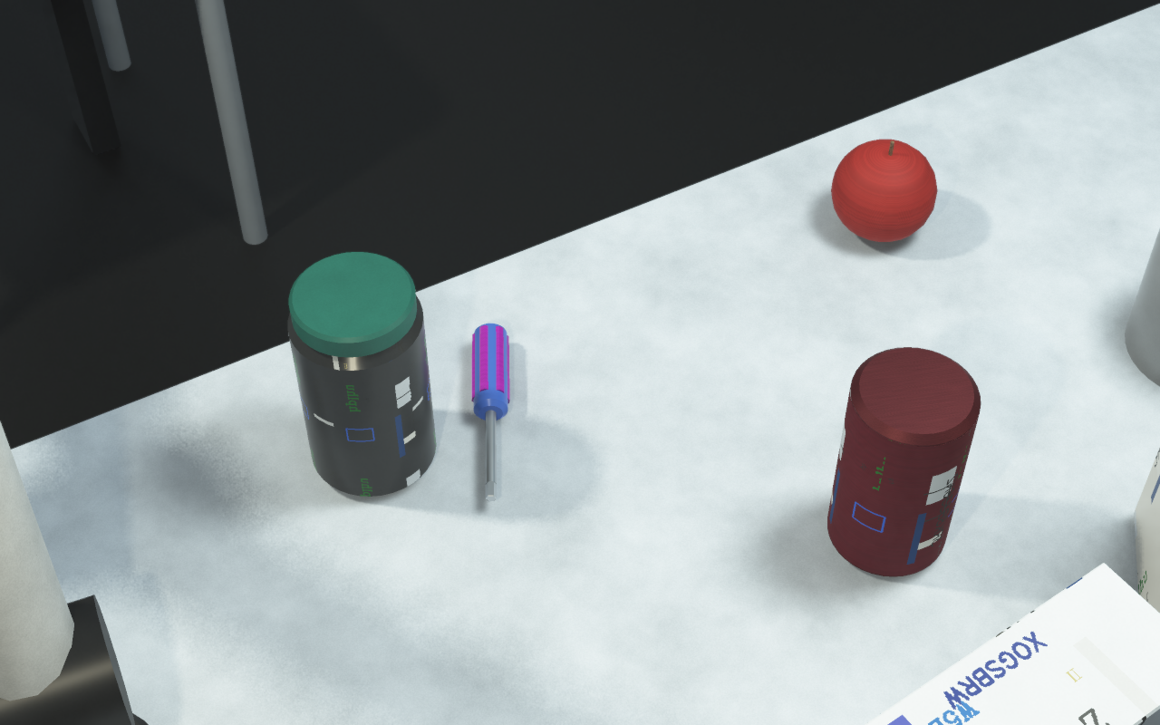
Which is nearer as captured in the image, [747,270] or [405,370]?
[405,370]

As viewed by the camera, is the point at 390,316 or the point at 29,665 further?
the point at 390,316

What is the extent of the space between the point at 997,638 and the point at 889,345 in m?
0.472

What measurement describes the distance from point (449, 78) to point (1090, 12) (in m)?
0.848

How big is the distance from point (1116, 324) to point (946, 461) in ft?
0.851

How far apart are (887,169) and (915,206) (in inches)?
1.16

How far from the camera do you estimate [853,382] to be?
2.917 feet

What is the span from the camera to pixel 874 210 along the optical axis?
3.565ft

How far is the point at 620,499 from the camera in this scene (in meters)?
0.988

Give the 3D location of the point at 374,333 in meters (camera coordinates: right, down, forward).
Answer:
(-0.105, -0.015, 0.893)

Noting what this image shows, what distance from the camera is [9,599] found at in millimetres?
710

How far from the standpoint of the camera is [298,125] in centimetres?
214.0

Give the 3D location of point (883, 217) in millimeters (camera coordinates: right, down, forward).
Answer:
(190, -91, 1088)

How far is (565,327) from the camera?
3.534 feet

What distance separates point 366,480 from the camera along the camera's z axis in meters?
0.972

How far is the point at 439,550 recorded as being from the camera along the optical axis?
38.00 inches

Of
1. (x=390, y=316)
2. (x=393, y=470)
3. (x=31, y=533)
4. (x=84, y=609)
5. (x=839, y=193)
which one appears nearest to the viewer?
(x=31, y=533)

